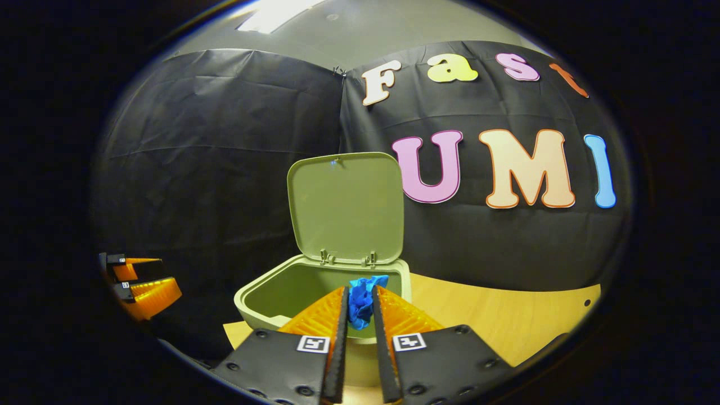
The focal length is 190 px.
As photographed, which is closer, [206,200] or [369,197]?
[369,197]

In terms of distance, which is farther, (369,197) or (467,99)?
(467,99)

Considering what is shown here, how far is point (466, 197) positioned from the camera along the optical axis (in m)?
0.546

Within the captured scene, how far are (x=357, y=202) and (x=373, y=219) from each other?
45 millimetres

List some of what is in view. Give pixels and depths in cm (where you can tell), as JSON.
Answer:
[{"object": "black cloth wall", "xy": [225, 140], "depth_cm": 66.7}, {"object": "crumpled blue paper", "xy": [360, 301], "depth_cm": 12.8}, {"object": "green bin", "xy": [264, 292]}]

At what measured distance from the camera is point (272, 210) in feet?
2.917

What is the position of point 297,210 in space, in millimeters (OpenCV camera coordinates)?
(-118, -23, 369)

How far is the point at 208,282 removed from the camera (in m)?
0.689

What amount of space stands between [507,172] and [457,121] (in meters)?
0.276

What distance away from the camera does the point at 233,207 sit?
767 millimetres

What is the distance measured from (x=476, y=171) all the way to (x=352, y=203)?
0.466 meters

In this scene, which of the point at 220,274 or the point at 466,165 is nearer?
the point at 466,165

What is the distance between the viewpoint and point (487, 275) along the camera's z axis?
494 mm

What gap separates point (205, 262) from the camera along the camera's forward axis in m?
0.681

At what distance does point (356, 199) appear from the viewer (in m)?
0.327

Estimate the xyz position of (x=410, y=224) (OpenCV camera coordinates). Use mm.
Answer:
(225, 17, 729)

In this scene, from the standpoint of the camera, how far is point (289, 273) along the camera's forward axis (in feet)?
1.038

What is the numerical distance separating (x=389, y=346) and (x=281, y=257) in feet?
3.270
